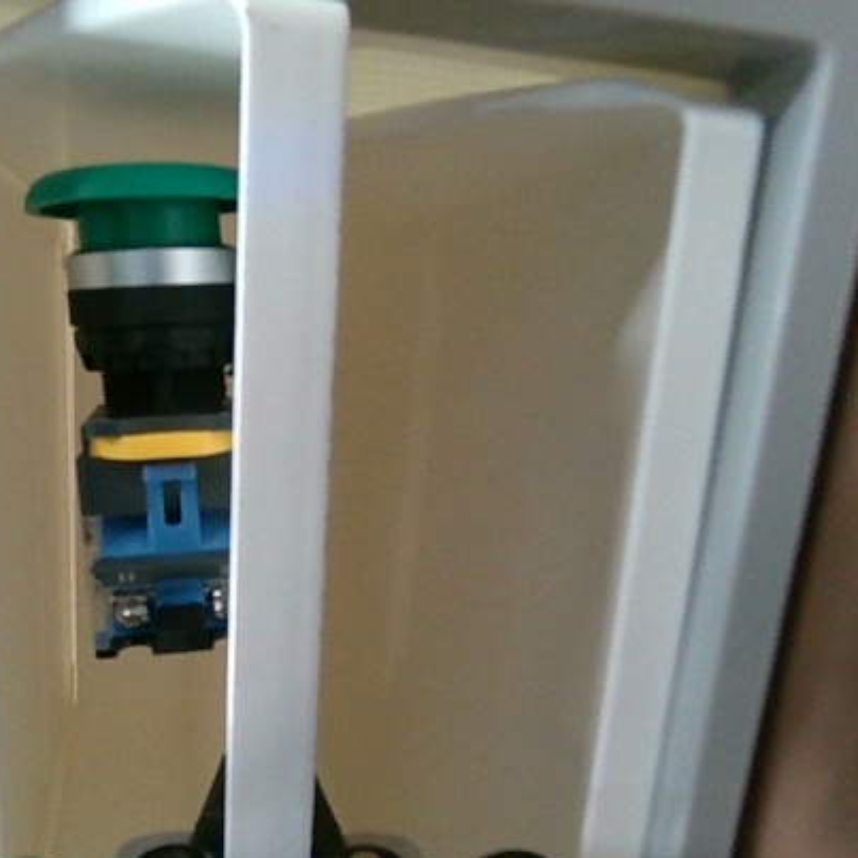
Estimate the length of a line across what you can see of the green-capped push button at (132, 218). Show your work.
Physical size ≈ 1.2 cm
Edge pixels: (132, 165), (132, 248)
Size in pixels = 248 - 165 = 83 px
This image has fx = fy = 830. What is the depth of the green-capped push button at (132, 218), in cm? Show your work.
Depth = focal length × physical size / size in pixels = 830 × 1.2 / 83 = 12.0 cm
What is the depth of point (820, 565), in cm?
13.3
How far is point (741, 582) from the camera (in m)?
0.133
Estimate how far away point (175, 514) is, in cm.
14.3
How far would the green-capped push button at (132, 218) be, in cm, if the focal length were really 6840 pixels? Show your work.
Depth = focal length × physical size / size in pixels = 6840 × 1.2 / 83 = 98.9 cm
